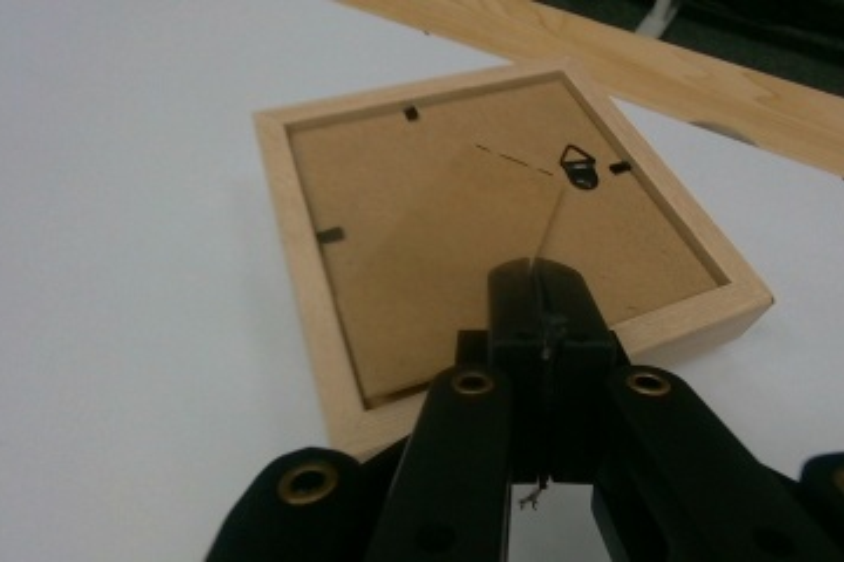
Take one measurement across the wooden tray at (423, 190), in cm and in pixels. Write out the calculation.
Physical size: about 11.8 cm
Opposite edges: (295, 287), (687, 192)
Apparent size = sqrt((687 - 295)^2 + (287 - 192)^2) = 403 px
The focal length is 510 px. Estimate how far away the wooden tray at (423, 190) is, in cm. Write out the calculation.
Distance = focal length * physical size / apparent size = 510 * 11.8 / 403 = 14.9 cm
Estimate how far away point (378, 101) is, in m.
0.173
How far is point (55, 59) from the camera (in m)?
0.224
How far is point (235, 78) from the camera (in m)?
0.225
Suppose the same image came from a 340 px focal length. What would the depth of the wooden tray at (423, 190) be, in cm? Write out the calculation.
Distance = focal length * physical size / apparent size = 340 * 11.8 / 403 = 10.0 cm
